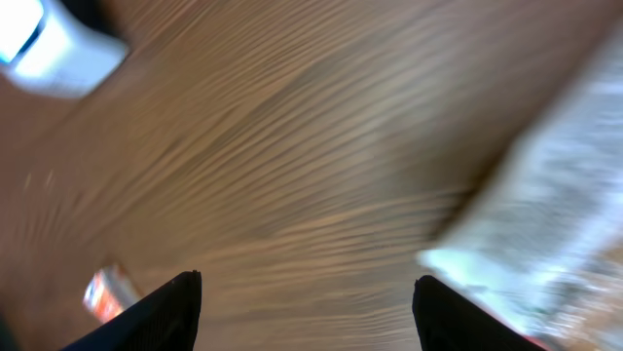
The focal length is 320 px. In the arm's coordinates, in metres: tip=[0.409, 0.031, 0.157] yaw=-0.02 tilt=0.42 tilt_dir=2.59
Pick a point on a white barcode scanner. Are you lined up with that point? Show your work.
White barcode scanner: pixel (63, 52)
Spot straight below the gripper: (385, 176)
Error right in the picture ≈ -0.290 m
Error up in the picture ≈ 0.099 m
Picture right, in the arm's axes = (cos(yaw), sin(yaw)) = (cos(-0.02), sin(-0.02)) = (1.000, -0.020)
Picture up, in the arm's axes = (-sin(yaw), cos(yaw)) = (0.020, 1.000)
Move = error right × picture right + error up × picture up = -0.290 × (1.000, -0.020) + 0.099 × (0.020, 1.000) = (-0.288, 0.105) m
Target = tip + move = (0.409, 0.031) + (-0.288, 0.105) = (0.121, 0.136) m
Length of the move = √((-0.288)² + 0.105²) = 0.307 m
Lined up (within 0.02 m)? 0.307 ≥ 0.02, so no
